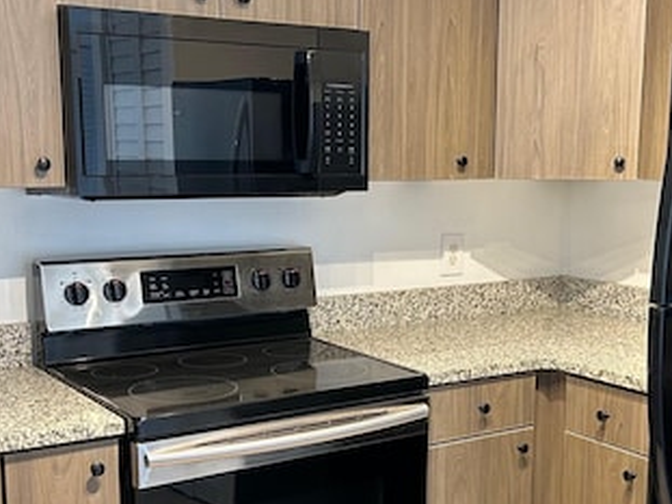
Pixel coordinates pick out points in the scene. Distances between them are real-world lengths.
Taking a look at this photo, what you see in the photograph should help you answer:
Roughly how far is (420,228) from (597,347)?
25.8 inches

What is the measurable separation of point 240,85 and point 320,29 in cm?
26

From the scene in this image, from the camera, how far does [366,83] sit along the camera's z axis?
2665 mm

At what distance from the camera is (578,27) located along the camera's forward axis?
9.46ft

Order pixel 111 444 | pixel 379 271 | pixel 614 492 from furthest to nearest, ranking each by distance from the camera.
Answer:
pixel 379 271
pixel 614 492
pixel 111 444

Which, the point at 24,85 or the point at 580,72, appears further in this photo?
the point at 580,72

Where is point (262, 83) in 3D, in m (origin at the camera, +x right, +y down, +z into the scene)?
(-0.17, -0.39, 2.52)

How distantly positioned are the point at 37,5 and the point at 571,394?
156 centimetres

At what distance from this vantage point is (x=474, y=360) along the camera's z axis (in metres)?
2.68

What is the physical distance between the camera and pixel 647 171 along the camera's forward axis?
2.82m

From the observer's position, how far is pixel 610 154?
287cm

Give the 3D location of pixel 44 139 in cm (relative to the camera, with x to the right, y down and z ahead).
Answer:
(-62, -24, 232)

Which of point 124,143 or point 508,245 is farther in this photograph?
point 508,245

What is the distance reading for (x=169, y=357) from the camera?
2.64 meters

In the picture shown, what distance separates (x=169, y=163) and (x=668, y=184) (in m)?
1.09

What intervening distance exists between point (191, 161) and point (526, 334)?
1147mm

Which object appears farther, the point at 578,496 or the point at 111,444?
the point at 578,496

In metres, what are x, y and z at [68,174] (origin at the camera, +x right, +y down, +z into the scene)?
(-0.58, -0.17, 2.36)

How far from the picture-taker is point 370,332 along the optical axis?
306 cm

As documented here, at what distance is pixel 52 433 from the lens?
2066mm

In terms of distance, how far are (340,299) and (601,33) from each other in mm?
1016

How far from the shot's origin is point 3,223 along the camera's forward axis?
8.38 feet

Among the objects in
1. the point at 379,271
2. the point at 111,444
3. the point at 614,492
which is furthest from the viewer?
the point at 379,271
